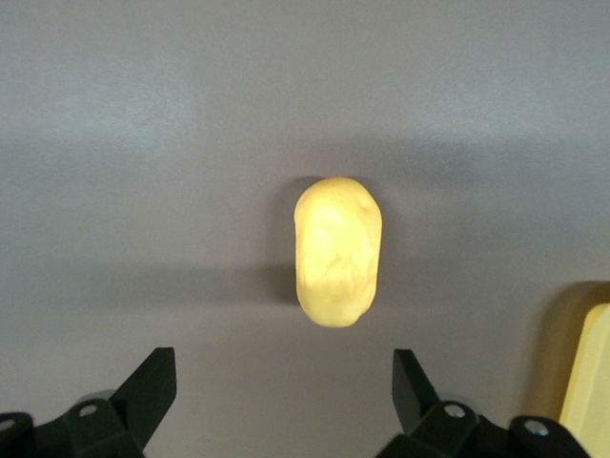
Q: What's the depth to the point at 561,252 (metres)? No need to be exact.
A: 0.27 metres.
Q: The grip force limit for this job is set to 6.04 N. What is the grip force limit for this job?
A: 6.04 N
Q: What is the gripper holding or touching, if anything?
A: Nothing
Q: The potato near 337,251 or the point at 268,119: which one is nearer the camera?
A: The potato near 337,251.
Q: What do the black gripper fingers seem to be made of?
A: Hard plastic or metal
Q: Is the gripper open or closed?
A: Open
